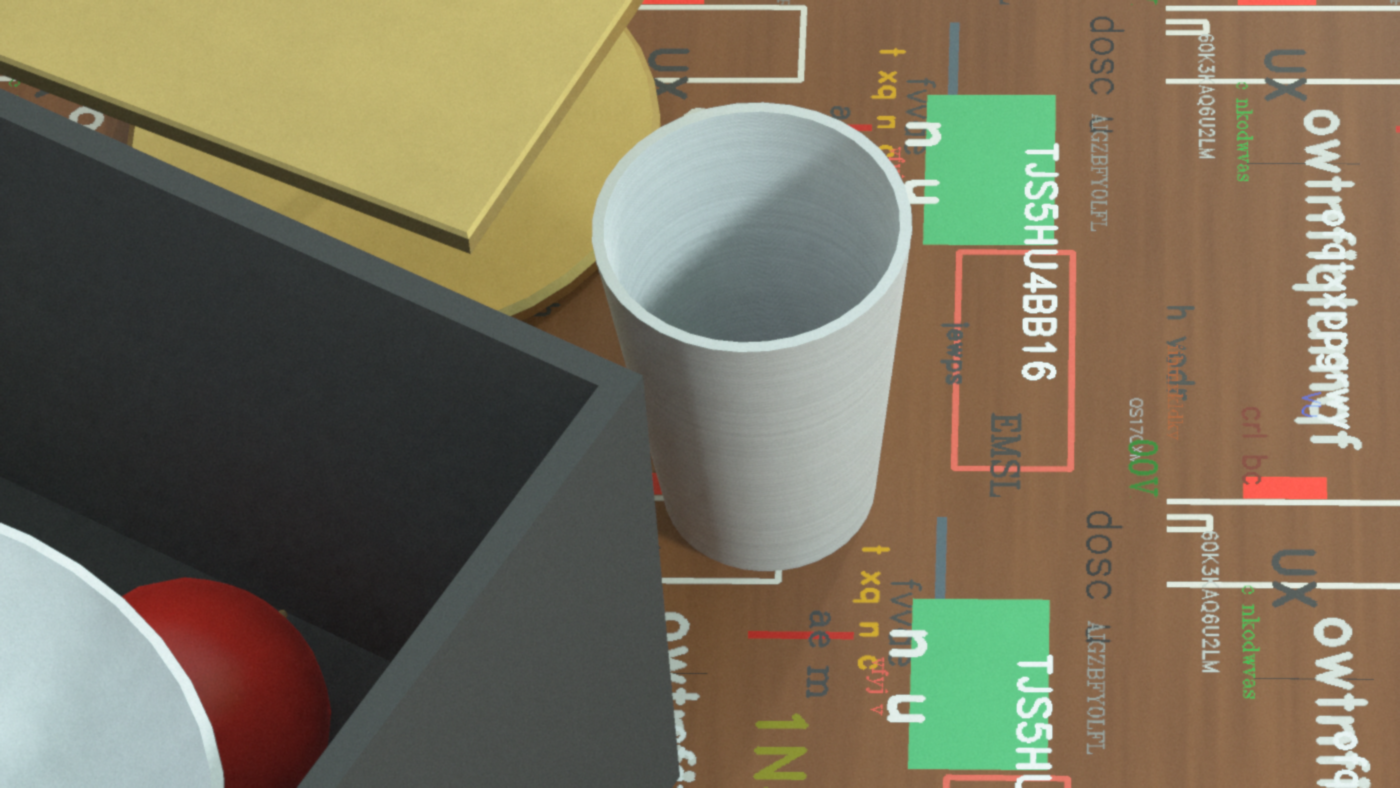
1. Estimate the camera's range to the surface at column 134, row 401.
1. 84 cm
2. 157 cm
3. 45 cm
2
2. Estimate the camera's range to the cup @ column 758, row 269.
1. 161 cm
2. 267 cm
1
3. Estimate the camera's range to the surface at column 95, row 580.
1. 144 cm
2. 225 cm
1
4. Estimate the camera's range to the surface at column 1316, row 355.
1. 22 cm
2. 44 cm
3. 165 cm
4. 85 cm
3
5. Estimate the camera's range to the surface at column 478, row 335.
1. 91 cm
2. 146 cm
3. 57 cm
2
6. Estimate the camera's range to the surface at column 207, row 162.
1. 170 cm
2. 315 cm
1
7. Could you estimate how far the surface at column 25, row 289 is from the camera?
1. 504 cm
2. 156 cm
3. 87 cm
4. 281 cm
2
